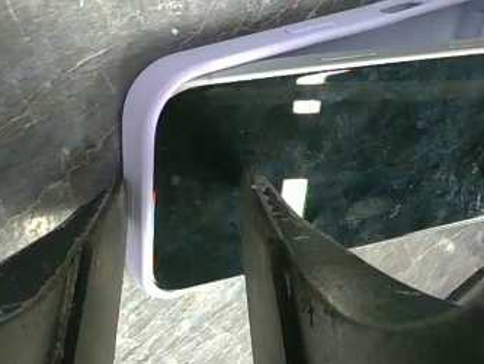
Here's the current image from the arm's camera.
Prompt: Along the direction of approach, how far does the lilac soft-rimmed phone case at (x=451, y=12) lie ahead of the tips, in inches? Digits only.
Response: 2.6

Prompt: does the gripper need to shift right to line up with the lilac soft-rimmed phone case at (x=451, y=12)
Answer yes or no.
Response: yes

